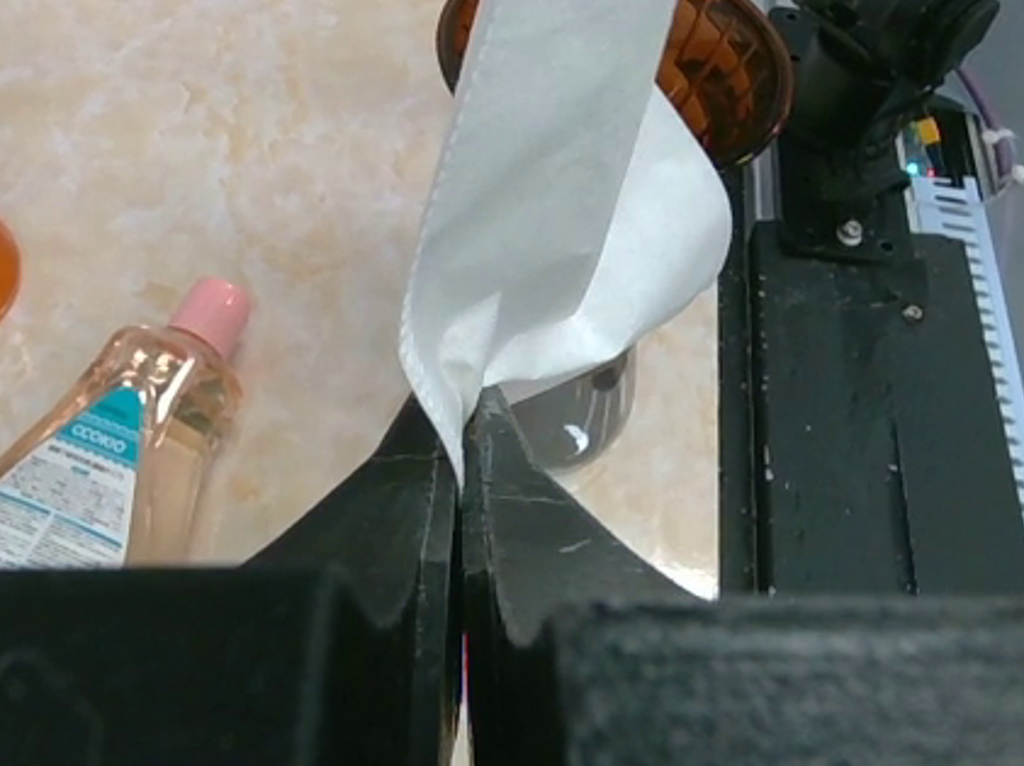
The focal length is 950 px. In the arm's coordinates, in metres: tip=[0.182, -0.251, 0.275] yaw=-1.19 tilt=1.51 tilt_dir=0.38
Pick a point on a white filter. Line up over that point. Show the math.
White filter: at (577, 222)
Spot straight below the gripper: (458, 408)
Offset right in the picture ≈ 0.015 m
Offset up in the picture ≈ 0.009 m
Picture right, in the arm's axes = (cos(yaw), sin(yaw)) = (cos(-1.19), sin(-1.19)) = (0.372, -0.928)
Picture up, in the arm's axes = (-sin(yaw), cos(yaw)) = (0.928, 0.372)
Move = offset right × picture right + offset up × picture up = 0.015 × (0.372, -0.928) + 0.009 × (0.928, 0.372) = (0.014, -0.011) m
Target = tip + move = (0.182, -0.251) + (0.014, -0.011) = (0.196, -0.262) m
Length of the move = √(0.014² + (-0.011)²) = 0.018 m
Already lined up (within 0.02 m)? 0.018 < 0.02, so yes
